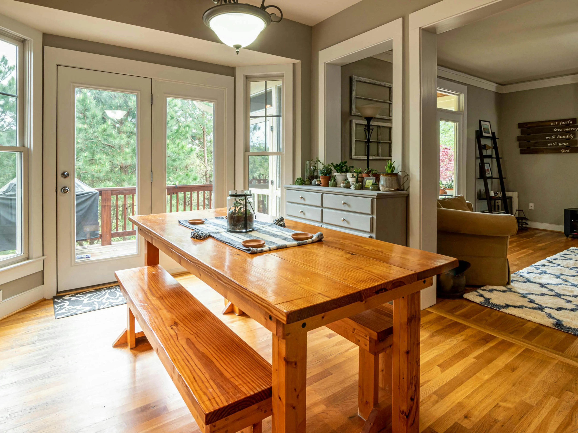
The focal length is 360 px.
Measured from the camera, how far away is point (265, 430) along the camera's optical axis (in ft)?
5.07

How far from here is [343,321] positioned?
61.7 inches

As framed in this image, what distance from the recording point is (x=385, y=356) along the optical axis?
5.67 ft

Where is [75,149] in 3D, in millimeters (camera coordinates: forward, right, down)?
(3100, -1901, -598)

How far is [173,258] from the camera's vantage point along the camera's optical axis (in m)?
1.65

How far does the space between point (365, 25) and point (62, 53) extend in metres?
2.65

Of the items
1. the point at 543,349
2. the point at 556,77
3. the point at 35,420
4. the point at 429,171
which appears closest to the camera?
the point at 35,420

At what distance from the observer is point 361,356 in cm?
160

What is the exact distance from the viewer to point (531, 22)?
12.8 ft

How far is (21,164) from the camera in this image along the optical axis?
110 inches

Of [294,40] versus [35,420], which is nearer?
[35,420]

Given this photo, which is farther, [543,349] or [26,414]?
[543,349]

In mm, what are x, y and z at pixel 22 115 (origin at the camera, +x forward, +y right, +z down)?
(2794, -2153, -820)

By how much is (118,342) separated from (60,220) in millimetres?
1465

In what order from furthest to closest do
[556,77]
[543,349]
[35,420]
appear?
[556,77]
[543,349]
[35,420]

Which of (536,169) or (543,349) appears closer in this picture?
(543,349)

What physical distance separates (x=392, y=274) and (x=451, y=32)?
4019mm

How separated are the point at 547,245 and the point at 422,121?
3.81 m

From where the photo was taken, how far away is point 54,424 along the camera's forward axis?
1.52m

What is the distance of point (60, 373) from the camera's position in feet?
6.27

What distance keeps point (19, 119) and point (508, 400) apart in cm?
377

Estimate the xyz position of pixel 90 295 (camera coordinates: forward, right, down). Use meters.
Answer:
(3.06, -1.75, 0.69)

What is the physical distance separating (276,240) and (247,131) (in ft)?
8.41
